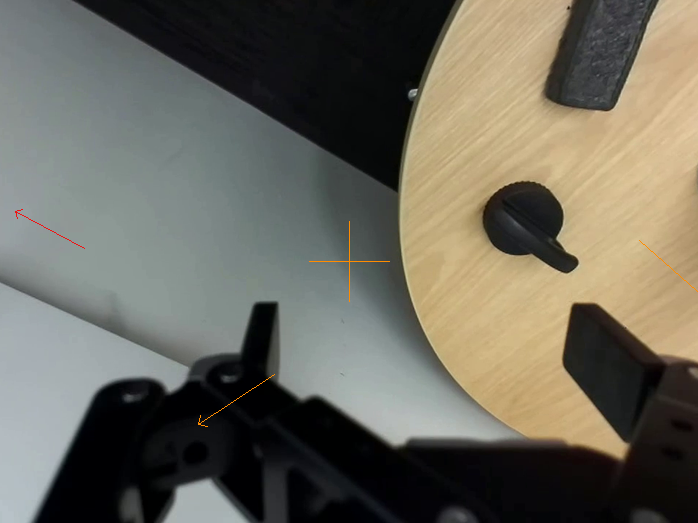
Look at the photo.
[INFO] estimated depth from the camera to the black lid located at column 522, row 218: 47 cm
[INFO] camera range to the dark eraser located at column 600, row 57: 42 cm
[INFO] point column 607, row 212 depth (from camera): 51 cm
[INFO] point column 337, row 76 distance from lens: 109 cm
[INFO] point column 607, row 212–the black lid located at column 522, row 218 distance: 10 cm
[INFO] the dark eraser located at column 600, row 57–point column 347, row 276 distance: 42 cm
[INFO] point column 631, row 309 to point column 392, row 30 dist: 73 cm
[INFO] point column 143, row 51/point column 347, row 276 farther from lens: point column 143, row 51
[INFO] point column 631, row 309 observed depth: 57 cm
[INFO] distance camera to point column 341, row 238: 84 cm
